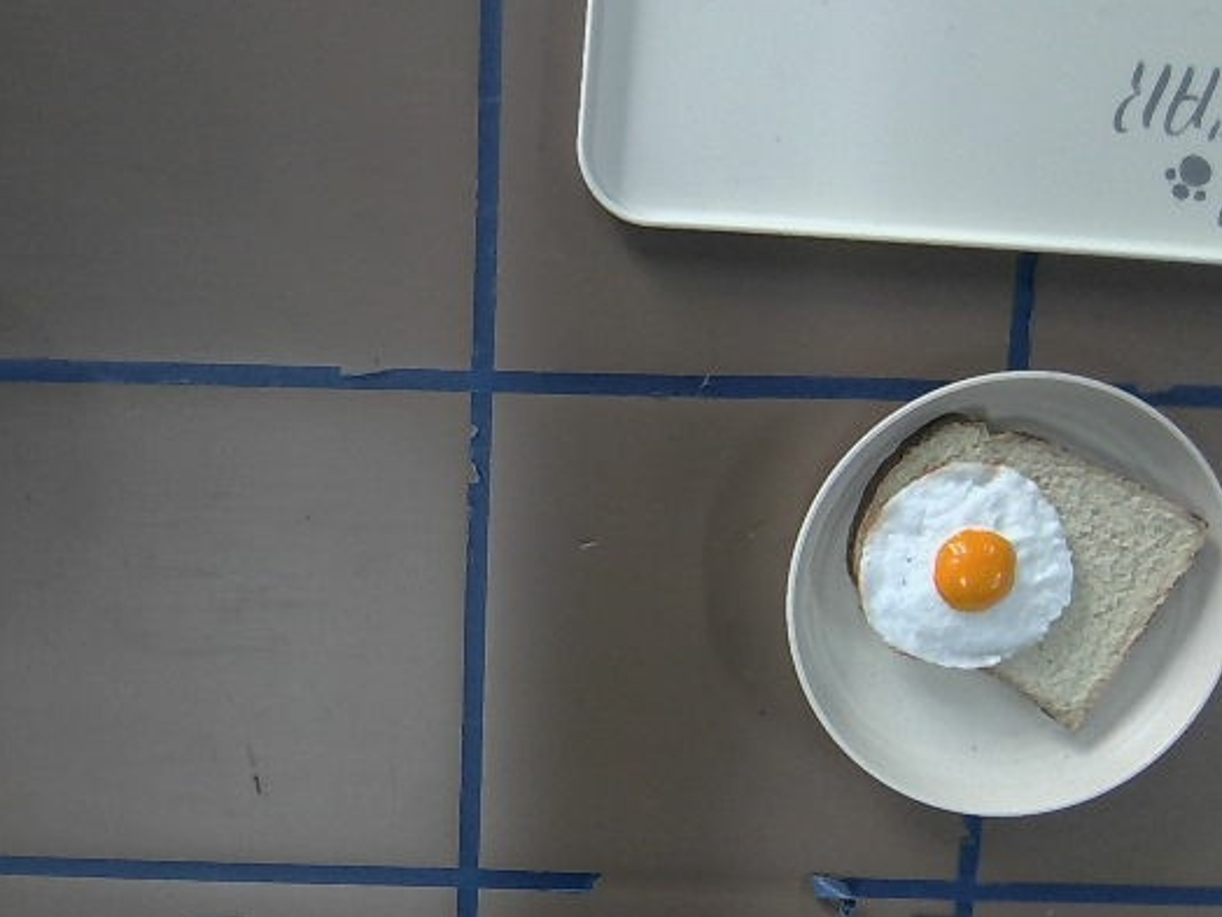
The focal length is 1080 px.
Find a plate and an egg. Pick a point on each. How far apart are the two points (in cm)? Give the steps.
Plate: pixel (952, 738), depth ≈ 50.7 cm
Egg: pixel (968, 565), depth ≈ 46.5 cm
Gap in the image plane ≈ 8.2 cm
Depth gap = 50.7 - 46.5 = 4.2 cm
Straight-line distance = √(gap in the image plane² + depth gap²) = √(8.2² + 4.2²) = 9.2 cm
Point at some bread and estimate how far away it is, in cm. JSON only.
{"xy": [1134, 540], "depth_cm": 47.5}
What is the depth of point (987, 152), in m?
0.47
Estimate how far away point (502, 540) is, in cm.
50.1
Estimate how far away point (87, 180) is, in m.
0.48
